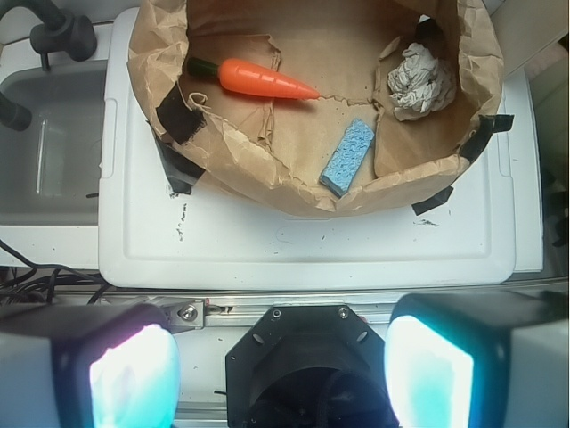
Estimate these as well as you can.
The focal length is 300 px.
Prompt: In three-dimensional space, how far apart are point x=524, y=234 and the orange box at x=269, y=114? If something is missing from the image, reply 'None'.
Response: None

Prompt: How far is point x=271, y=49 from where the picture was taken?
Response: 11.2 inches.

Prompt: Point to a blue sponge, then give the depth in inches. If something is missing from the image, reply 'None'.
Response: x=349, y=157, 10.4 inches

Prompt: What's the distance to the white lid at x=303, y=250 from the camera position? If something is missing from the image, reply 'None'.
Response: 11.0 inches.

